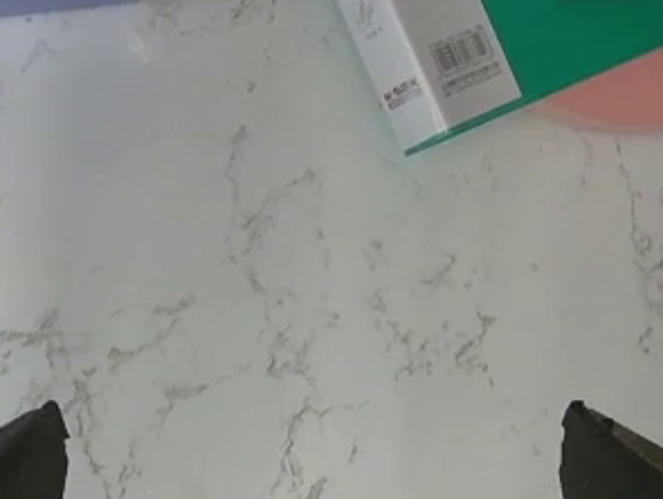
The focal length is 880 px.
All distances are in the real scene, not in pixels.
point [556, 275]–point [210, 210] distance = 14.5 cm
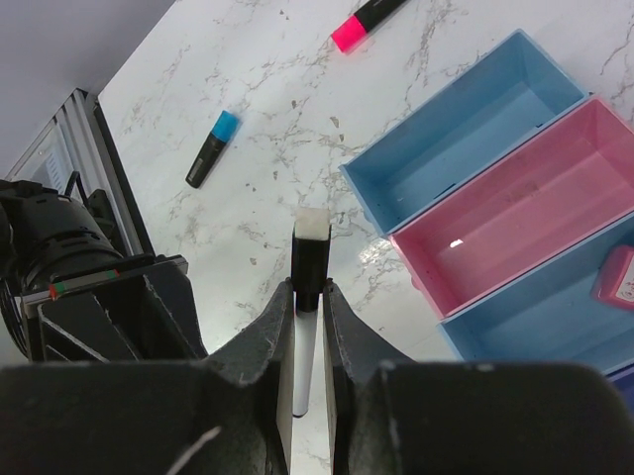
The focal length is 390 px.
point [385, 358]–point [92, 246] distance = 21.9 cm
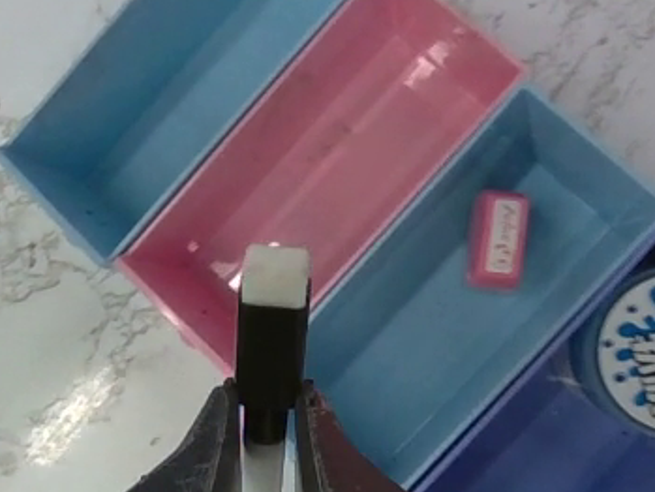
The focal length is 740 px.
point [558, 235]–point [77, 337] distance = 24.6 cm
